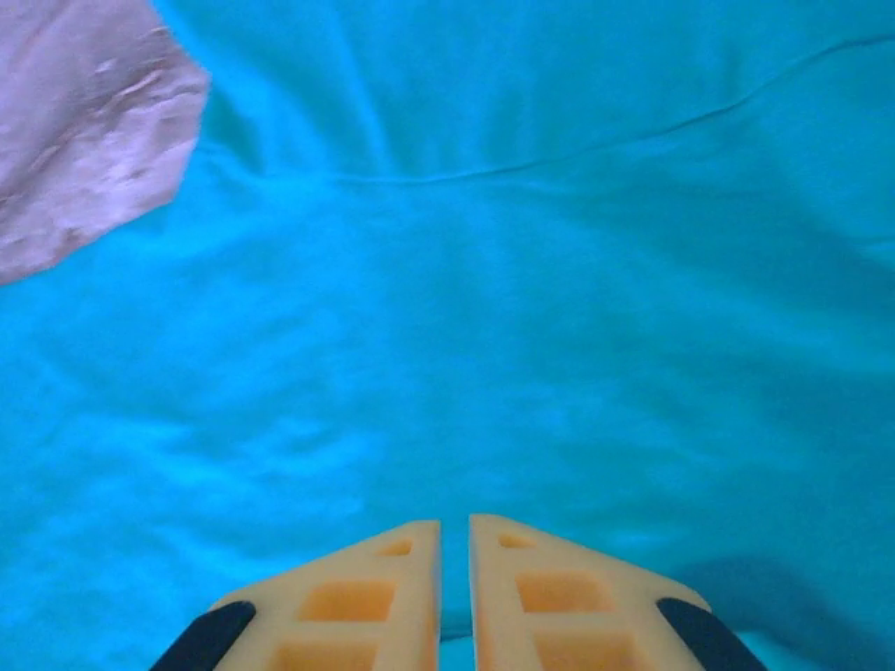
(1) Lateral shift needed to align the end effector with the teal cloth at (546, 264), in centimetres?
Solution: 2.2 cm right
(2) Robot self-check: advance 2 cm in gripper direction; still short of the teal cloth?
Solution: yes
